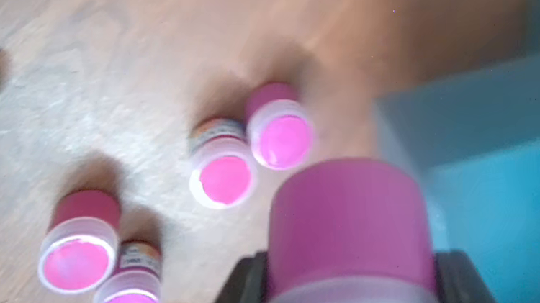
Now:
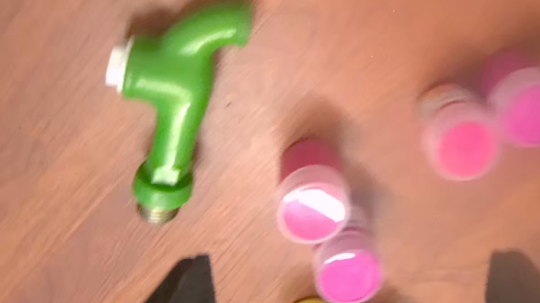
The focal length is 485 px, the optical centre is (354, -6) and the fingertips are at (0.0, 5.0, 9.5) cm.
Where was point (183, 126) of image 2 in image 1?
out of view
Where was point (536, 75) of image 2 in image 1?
[284, 106]
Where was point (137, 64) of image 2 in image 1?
out of view
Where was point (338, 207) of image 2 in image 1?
[103, 253]
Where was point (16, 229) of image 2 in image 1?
out of view
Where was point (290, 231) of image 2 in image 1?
[53, 284]
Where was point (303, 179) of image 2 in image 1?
[63, 233]
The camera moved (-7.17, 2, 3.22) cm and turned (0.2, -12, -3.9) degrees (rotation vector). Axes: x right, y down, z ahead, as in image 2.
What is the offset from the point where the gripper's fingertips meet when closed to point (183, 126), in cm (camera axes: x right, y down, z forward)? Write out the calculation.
Same point in image 1: out of view, so can't triangulate
Depth ≈ 22.0 cm
Right of the camera ≈ -7.7 cm
Down from the camera ≈ 5.6 cm
From the fingertips = (right, down, depth) - fingertips = (-7.7, 5.6, 22.0) - (0.0, 5.0, 9.5) = (-7.7, 0.6, 12.5) cm
Between the fingers? no
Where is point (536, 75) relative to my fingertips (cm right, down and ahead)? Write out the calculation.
Same point in image 1: (284, 106)
Lens distortion: small
Corrected for the turn = (284, 106) rotated by (-0.2, 12, 3.9) degrees = (379, 105)
Shift in x = 379 - 536 = -157 px
Pixels from centre = 379 - 354 = 25 px
Depth = (focal length * move right - pixels from centre * move ahead) / shift = (485 * (-7.17) - 25 * 3.22) / (-157) = (-3477.45 - 80.5) / (-157) = -3557.95 / (-157) = 22.7 cm
Right of the camera ≈ 8.5 cm
Down from the camera ≈ 3.6 cm
From the fingertips = (right, down, depth) - fingertips = (8.5, 3.6, 22.7) - (0.0, 5.0, 9.5) = (8.5, -1.4, 13.2) cm
Between the fingers? no
